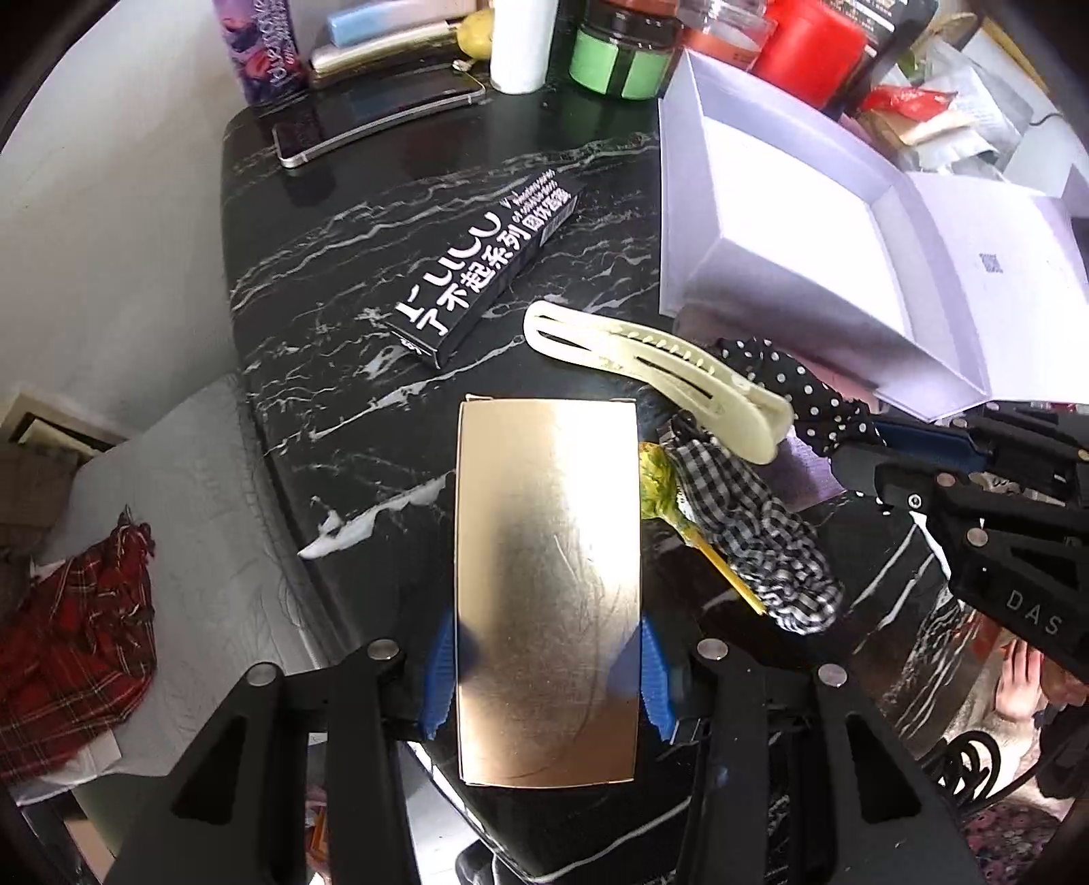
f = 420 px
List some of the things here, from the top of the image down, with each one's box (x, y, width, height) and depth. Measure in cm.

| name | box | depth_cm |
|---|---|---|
| pale yellow hair clip | [523, 301, 270, 163] | 13.3 |
| black polka dot scrunchie | [712, 338, 172, 119] | 13.1 |
| black gingham scrunchie | [660, 412, 183, 222] | 12.6 |

